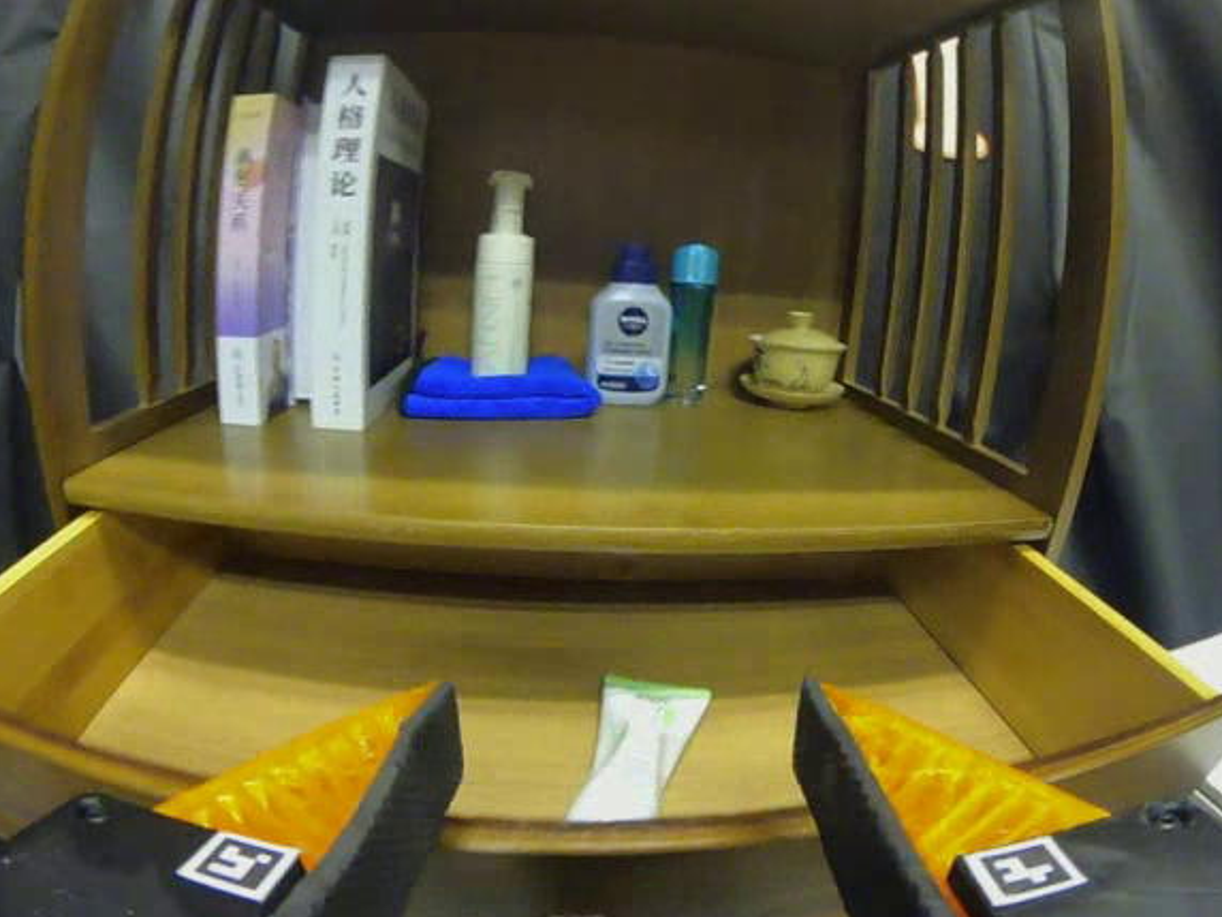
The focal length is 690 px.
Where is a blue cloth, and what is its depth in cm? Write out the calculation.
Pixel: (541, 394)
Edge pixels: (411, 386), (592, 386)
Size in the image = 592 − 411 = 181 px
Real size ≈ 12.8 cm
Distance = focal length × real size ÷ size in the image = 690 × 12.8 ÷ 181 = 48.8 cm
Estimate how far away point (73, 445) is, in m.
0.27
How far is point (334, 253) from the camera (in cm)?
39.0
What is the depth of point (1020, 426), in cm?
105.0
